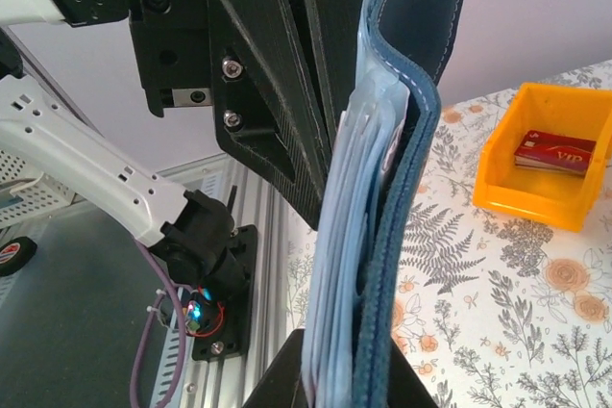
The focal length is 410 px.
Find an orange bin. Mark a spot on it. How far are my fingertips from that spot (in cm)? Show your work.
Where the fingertips would meet: pixel (344, 350), depth ≈ 9.5 cm
Orange bin: pixel (578, 113), depth ≈ 51.2 cm
Forward = object depth − fingertip depth = 51.2 − 9.5 = 41.7 cm
Right of the fingertips ≈ 30.2 cm
Down from the fingertips ≈ -14.7 cm
Straight-line distance = √(forward² + right² + down²) = √(41.7² + 30.2² + (-14.7)²) = 53.5 cm
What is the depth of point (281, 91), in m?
0.111
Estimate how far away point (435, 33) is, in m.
0.122
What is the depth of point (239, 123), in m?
0.149
